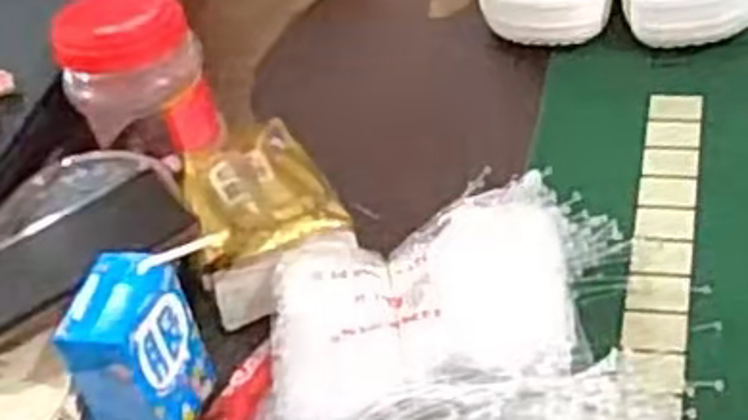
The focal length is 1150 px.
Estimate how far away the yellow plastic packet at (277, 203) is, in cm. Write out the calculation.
Edge pixels: (207, 261), (347, 209)
Actual size ≈ 9.9 cm
Size in the image = √((347 − 207)² + (261 − 209)²) = 149 px
Depth = focal length × actual size ÷ size in the image = 1150 × 9.9 ÷ 149 = 76.4 cm
